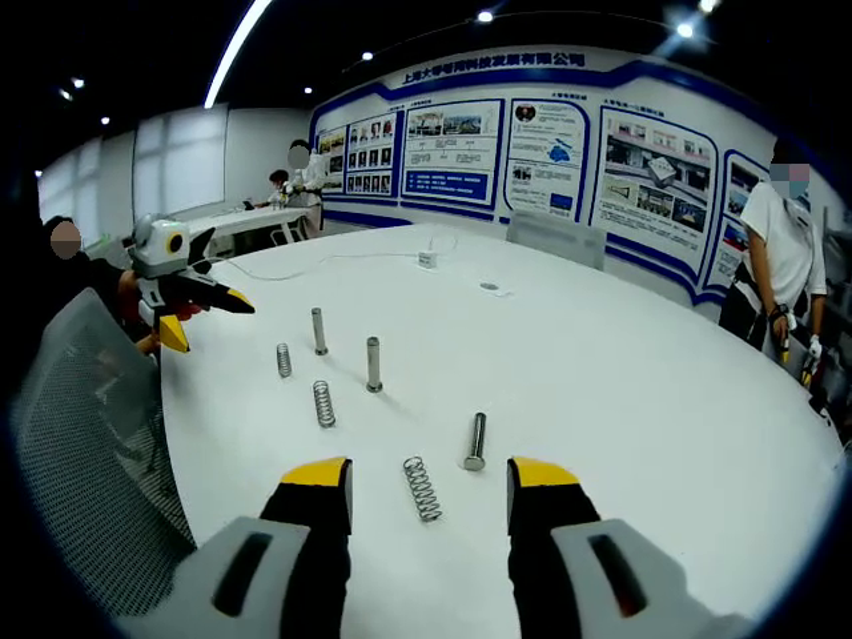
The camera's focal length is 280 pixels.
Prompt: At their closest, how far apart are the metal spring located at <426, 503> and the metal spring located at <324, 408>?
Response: Roughly 7.4 cm.

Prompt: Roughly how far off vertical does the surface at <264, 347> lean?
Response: Roughly 90 degrees.

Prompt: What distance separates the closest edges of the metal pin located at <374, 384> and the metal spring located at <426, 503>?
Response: Roughly 8.8 cm.

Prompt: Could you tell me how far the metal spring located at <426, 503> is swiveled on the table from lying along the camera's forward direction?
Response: Roughly 20 degrees.

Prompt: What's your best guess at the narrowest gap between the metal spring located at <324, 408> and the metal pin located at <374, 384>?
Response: Roughly 4.0 cm.

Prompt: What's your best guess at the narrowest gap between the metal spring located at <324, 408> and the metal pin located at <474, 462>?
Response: Roughly 11.8 cm.

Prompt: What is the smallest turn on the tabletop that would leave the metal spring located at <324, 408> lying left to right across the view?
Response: Roughly 66 degrees.

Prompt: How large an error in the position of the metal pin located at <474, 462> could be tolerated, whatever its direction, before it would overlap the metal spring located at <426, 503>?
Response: Roughly 3.0 cm.

